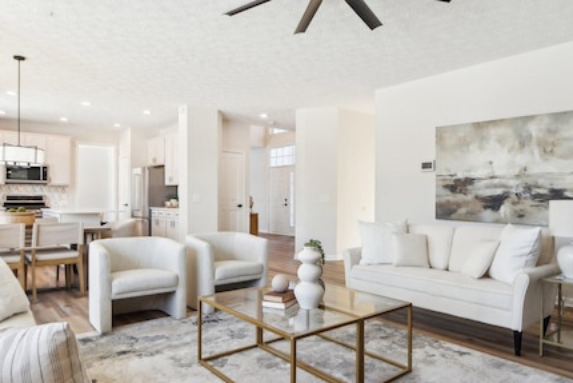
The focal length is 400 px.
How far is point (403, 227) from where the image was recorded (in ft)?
13.4

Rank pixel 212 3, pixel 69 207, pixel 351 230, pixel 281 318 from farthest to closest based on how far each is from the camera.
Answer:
1. pixel 69 207
2. pixel 351 230
3. pixel 212 3
4. pixel 281 318

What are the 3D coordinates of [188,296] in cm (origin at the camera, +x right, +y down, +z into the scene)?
(-98, 107, 406)

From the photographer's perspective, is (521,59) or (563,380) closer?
(563,380)

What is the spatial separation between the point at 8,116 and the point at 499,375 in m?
8.90

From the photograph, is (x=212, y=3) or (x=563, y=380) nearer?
(x=563, y=380)

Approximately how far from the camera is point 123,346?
10.1 feet

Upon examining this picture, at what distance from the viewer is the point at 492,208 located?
15.0 feet

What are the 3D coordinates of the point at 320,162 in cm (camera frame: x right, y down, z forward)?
(60, -51, 704)

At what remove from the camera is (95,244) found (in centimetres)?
359

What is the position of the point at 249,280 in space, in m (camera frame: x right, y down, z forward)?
(-0.37, 0.91, 4.09)

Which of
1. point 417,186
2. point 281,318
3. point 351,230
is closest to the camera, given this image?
point 281,318

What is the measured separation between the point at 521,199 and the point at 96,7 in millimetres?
4508

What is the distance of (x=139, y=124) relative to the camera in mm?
8660

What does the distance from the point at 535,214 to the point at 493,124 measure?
1.10 meters

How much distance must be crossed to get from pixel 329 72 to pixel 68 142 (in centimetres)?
621

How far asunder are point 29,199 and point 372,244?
7.48 m

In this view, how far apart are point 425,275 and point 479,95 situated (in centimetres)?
248

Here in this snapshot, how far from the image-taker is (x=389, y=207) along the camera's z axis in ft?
18.7

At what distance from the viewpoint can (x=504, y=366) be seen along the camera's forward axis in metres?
2.70

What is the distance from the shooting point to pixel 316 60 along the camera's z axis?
456 cm

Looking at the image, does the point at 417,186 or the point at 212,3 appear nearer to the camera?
the point at 212,3

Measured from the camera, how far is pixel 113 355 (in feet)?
9.52
